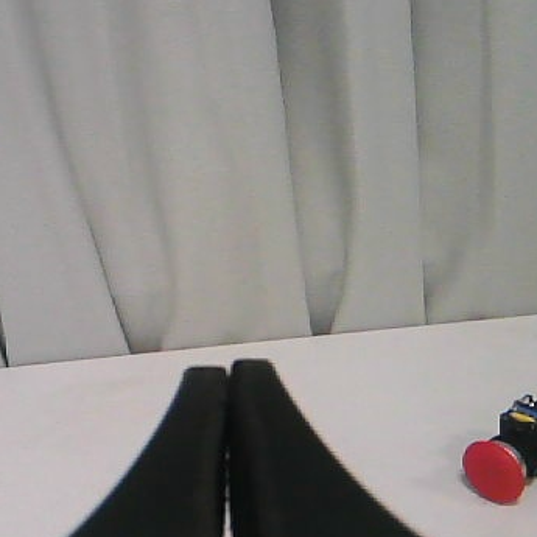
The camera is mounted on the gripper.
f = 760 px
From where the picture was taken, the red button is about 17.6 inches away.
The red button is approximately 1.4 inches in width.
